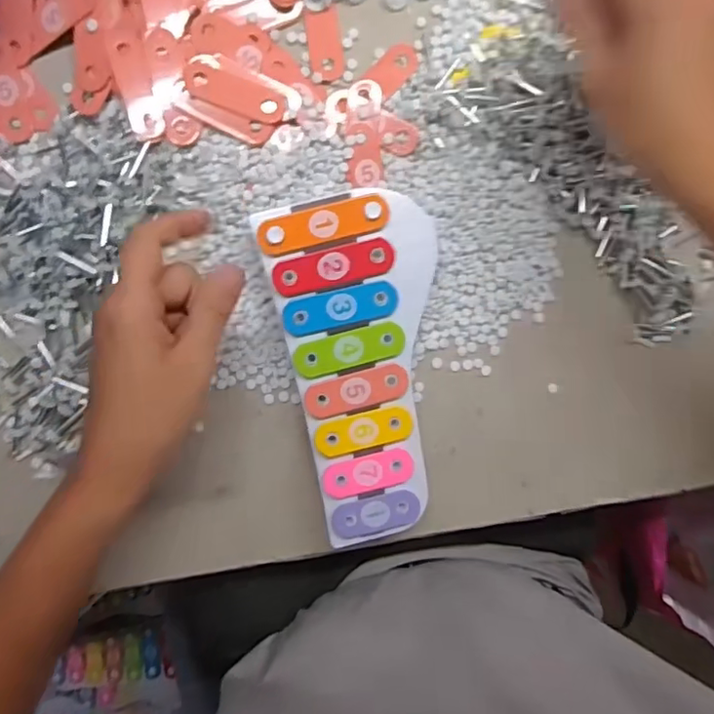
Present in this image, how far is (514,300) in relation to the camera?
0.421 metres

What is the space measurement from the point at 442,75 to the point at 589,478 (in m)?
0.307

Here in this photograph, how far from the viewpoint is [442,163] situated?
0.414 meters

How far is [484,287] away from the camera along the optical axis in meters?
0.421

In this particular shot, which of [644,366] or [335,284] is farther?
[644,366]

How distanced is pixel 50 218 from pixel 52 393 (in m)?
0.120

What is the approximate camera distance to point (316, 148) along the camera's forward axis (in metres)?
0.407

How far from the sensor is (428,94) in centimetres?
41.0

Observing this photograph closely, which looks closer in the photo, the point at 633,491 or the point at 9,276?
the point at 9,276

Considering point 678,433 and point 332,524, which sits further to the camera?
point 678,433

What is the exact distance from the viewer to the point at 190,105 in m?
0.395

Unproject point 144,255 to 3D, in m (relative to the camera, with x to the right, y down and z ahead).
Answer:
(-0.111, -0.053, 0.309)

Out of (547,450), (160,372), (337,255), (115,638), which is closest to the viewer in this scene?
(160,372)

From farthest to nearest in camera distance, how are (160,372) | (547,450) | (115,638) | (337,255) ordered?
(115,638)
(547,450)
(337,255)
(160,372)

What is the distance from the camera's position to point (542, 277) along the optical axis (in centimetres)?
42.2

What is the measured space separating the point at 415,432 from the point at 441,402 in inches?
1.71

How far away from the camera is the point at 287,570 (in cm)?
51.4

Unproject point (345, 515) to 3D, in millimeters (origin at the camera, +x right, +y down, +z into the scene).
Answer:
(-7, 105, 390)

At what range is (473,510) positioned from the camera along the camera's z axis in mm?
432

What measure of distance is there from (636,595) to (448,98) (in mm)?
479

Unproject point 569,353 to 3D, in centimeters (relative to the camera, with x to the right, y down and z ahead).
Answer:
(15.2, -0.2, 42.4)

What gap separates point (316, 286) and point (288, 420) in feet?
0.332

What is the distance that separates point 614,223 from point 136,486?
1.169 ft
